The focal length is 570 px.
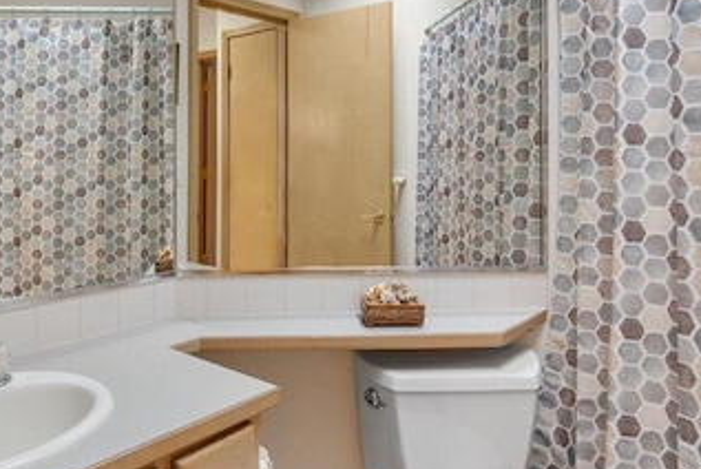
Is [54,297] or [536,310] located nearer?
[54,297]

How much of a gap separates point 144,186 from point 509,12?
1149 millimetres

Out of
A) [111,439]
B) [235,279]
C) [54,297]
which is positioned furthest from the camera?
[235,279]

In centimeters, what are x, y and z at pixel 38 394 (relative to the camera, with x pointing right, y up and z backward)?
(-58, -29, -106)

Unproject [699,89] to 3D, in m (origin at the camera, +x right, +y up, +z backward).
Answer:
(0.71, 0.31, -1.23)

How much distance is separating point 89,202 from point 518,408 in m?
1.18

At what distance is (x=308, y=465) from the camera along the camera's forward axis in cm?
177

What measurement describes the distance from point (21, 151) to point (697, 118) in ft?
4.78

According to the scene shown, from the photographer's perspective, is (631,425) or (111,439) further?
(631,425)

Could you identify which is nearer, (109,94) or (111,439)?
(111,439)

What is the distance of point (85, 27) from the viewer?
4.18 feet

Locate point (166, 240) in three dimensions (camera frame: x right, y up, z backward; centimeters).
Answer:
(-51, -1, -154)

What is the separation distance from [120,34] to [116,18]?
4 cm

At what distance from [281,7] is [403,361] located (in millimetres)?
1017

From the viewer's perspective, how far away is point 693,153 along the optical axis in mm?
1259

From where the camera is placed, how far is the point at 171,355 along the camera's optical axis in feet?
4.17

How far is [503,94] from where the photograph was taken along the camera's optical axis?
1666 millimetres

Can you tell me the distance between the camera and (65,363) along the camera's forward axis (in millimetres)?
1197

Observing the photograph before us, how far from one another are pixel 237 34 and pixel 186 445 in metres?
1.05

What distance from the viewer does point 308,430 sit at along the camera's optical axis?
5.74 ft

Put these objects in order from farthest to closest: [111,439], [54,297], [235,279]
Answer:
[235,279] > [54,297] > [111,439]

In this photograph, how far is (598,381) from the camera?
1582 millimetres

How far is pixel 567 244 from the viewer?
1688 mm
